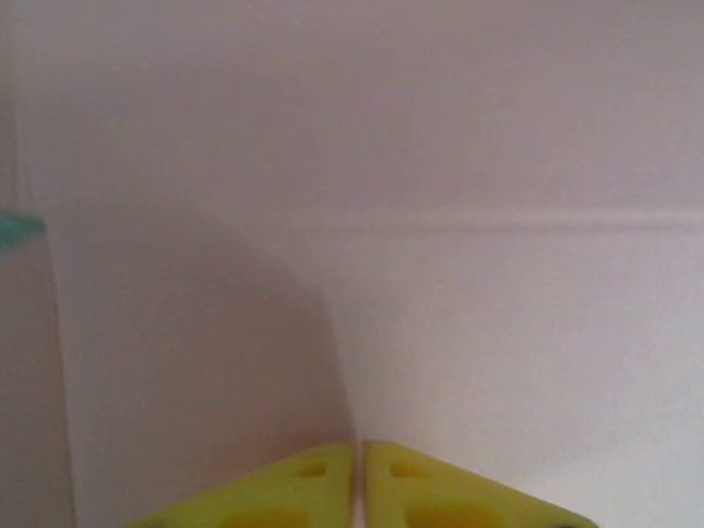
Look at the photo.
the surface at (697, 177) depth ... 111 millimeters.
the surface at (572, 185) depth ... 105 millimeters.
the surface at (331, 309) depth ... 97 millimeters.
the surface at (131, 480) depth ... 93 millimeters.
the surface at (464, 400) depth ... 105 millimeters.
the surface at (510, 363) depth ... 107 millimeters.
